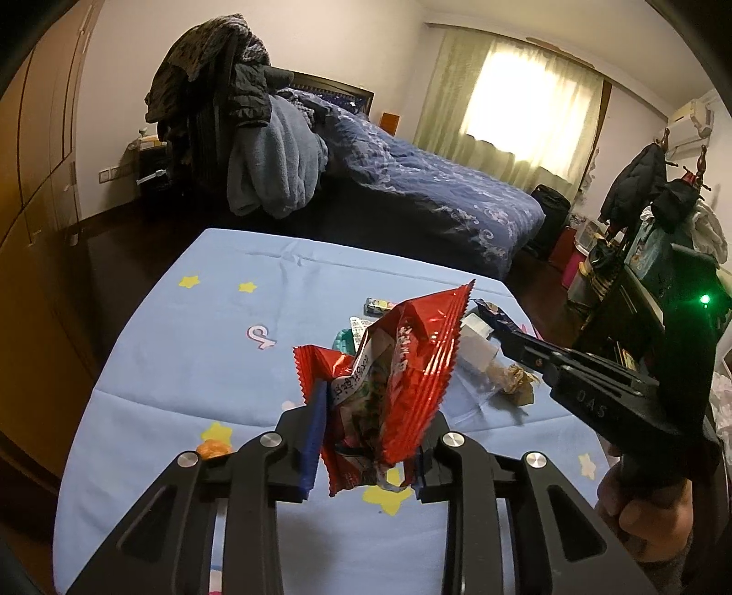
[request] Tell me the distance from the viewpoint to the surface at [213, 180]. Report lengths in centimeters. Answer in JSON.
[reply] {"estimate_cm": 66.1}
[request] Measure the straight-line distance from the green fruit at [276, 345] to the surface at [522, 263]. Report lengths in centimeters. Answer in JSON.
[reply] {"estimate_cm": null}
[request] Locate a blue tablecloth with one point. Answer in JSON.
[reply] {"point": [205, 348]}
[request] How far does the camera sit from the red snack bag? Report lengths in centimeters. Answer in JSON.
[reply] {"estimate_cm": 7.9}
